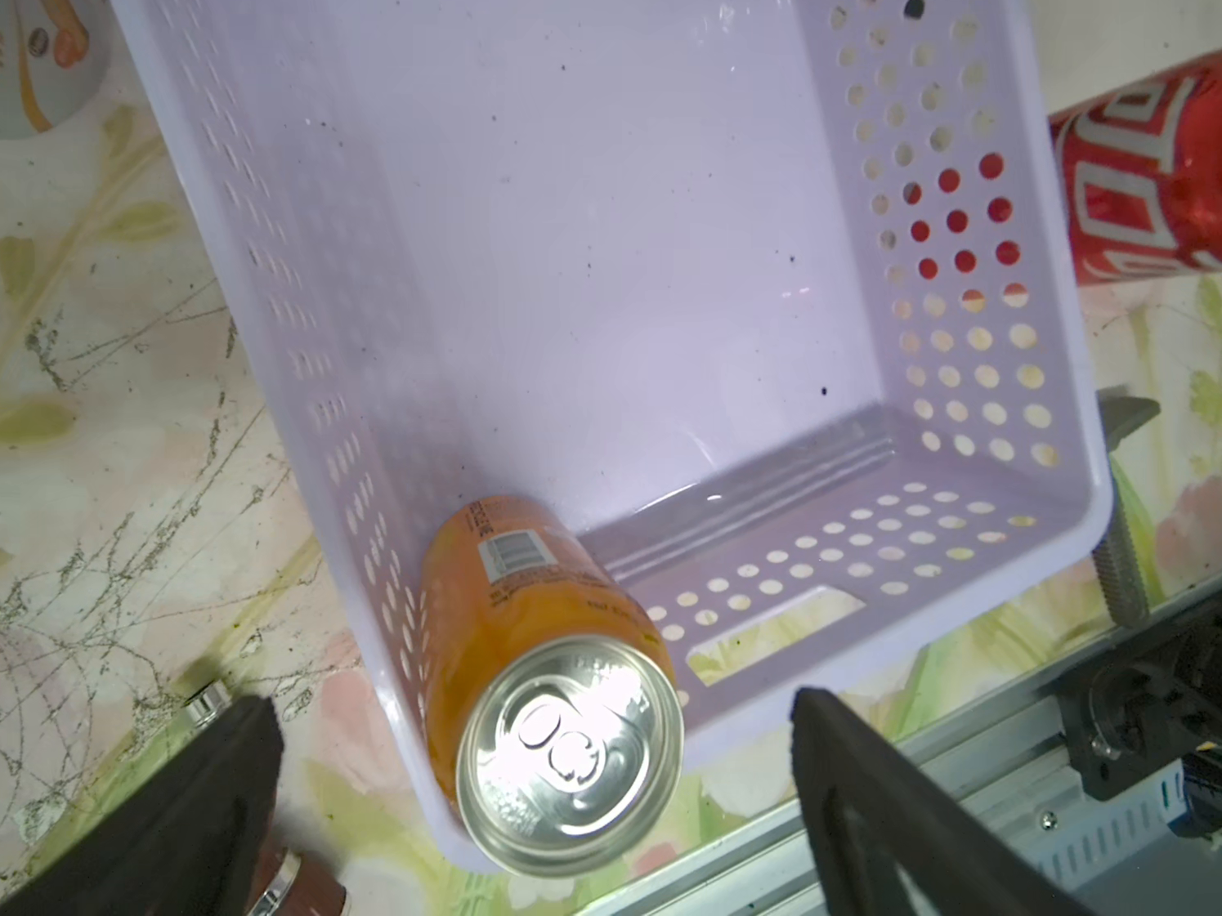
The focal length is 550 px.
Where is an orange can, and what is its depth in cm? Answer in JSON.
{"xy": [552, 720], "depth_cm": 12.5}
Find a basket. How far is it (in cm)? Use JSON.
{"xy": [628, 209], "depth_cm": 23.7}
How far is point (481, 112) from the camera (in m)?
0.222
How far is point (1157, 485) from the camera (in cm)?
31.4
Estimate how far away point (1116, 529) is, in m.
0.299
